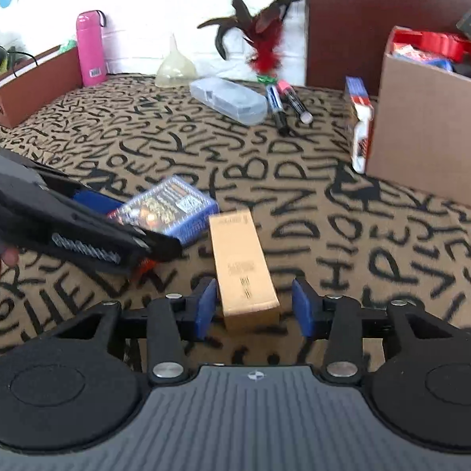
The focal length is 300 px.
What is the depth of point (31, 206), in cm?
9.3
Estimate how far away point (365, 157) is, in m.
0.260
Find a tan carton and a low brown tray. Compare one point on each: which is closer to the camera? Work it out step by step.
Tan carton: pixel (246, 265), depth ≈ 16.9 cm
Low brown tray: pixel (38, 79), depth ≈ 49.1 cm
Comparison: 16.9 < 49.1
Closer: tan carton
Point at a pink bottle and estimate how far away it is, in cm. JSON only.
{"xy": [90, 49], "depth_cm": 55.0}
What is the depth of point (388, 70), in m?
0.196
